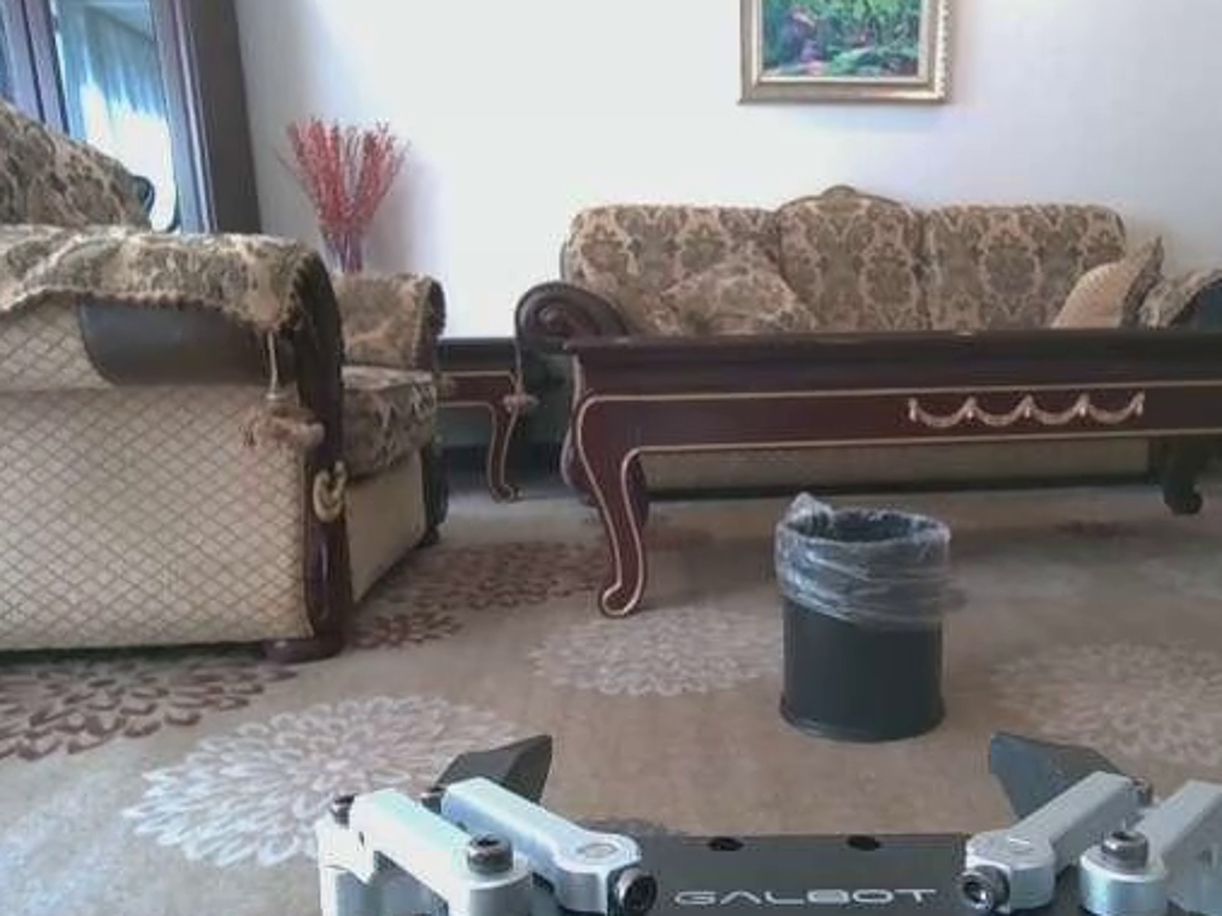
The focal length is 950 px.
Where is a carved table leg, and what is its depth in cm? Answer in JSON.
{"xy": [1194, 464], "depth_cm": 253.5}
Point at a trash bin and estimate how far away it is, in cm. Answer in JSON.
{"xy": [861, 577], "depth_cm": 117.1}
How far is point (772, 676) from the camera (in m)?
1.455
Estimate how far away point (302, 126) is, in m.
3.234
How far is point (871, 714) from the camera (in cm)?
121.4
